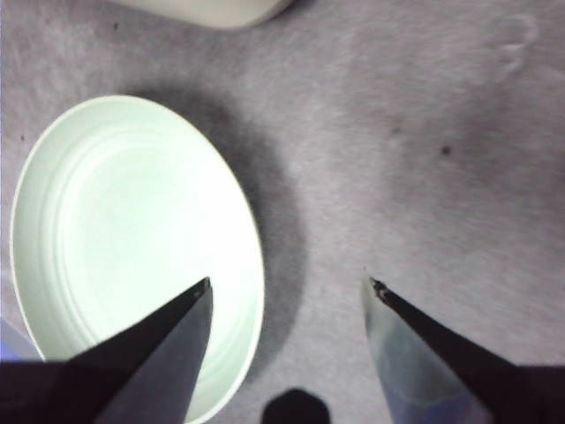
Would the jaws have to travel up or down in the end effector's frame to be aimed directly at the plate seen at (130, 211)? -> Down
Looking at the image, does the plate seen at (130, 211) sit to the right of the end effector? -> No
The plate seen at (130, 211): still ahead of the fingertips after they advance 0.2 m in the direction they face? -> No
